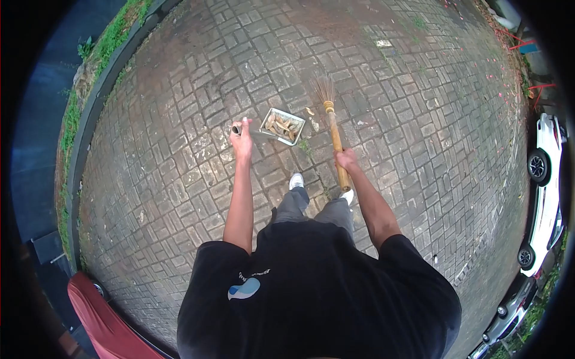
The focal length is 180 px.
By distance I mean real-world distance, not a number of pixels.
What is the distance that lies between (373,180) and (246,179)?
3.974 feet

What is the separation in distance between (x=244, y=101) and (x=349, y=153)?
108.7 cm

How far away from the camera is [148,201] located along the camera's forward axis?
4.769 feet

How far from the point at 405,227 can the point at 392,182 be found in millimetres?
484

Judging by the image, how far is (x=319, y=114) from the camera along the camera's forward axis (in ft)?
4.358

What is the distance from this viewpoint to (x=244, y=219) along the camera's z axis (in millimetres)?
424

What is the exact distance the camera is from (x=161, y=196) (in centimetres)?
142.0

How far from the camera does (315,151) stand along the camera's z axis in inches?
54.14

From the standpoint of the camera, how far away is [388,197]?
1.421m

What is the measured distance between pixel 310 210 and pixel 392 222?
1067 mm

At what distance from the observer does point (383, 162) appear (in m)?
1.386

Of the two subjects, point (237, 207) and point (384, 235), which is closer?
point (384, 235)

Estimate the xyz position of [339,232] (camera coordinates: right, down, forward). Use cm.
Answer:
(12.2, 12.7, 45.3)

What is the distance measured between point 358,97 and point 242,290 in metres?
1.521

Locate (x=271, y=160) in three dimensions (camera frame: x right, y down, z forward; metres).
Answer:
(-0.157, -0.178, 1.396)

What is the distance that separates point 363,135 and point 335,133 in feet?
2.518

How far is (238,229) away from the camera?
40.8 centimetres

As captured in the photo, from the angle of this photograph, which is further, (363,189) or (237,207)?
(363,189)

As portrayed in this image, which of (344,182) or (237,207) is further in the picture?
(344,182)

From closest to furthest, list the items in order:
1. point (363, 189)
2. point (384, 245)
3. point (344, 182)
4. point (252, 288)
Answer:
point (252, 288) < point (384, 245) < point (363, 189) < point (344, 182)

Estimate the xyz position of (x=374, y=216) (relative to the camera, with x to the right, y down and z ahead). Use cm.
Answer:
(20.5, 8.1, 42.3)

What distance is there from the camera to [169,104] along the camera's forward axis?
4.377 ft

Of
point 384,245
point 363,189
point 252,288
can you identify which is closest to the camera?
point 252,288
